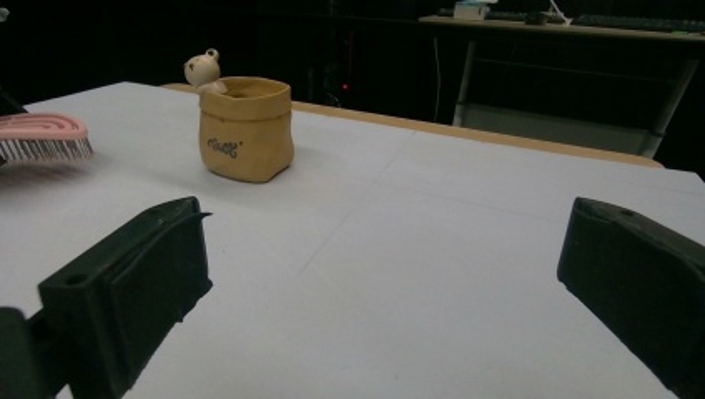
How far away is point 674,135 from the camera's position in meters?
1.354

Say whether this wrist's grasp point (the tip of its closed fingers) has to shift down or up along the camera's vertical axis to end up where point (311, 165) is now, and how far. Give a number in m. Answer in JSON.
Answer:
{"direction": "up", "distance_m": 0.043}

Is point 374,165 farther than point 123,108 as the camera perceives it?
No

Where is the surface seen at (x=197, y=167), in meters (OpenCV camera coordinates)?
(-0.148, -0.032, 0.347)

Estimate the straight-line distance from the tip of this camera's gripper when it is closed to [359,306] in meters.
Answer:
0.105

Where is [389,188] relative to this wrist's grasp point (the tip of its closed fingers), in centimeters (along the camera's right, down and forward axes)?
(2.6, -1.9, 20.9)

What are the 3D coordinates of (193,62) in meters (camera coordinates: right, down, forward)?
(-0.127, -0.111, 0.289)

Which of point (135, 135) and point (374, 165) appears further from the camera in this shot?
point (135, 135)

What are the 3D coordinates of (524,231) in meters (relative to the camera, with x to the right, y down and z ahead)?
(0.131, 0.024, 0.270)

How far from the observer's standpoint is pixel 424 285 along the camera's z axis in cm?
22.0

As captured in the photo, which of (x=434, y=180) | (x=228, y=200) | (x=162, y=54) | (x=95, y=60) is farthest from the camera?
(x=162, y=54)

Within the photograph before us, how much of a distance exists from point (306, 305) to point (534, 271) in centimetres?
14.7

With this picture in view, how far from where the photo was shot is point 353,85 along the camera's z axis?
2029 millimetres

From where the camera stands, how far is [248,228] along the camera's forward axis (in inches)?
10.36

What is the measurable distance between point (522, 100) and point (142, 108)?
5.016ft

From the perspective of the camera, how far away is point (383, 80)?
1780 mm

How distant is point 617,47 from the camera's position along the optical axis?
36.52 inches

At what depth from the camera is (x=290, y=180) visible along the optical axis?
32.8 cm

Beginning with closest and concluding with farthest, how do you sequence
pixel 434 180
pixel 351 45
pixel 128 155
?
pixel 434 180
pixel 128 155
pixel 351 45

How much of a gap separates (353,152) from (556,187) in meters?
0.199

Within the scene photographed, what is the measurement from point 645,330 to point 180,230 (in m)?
0.096

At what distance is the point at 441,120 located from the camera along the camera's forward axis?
1742mm

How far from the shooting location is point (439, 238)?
259mm

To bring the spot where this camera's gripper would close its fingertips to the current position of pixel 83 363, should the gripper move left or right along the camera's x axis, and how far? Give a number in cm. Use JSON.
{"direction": "left", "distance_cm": 5.1}

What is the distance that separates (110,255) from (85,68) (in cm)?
145.8

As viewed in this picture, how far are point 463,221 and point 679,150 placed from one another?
1.616 m

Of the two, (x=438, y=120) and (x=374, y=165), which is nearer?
(x=374, y=165)
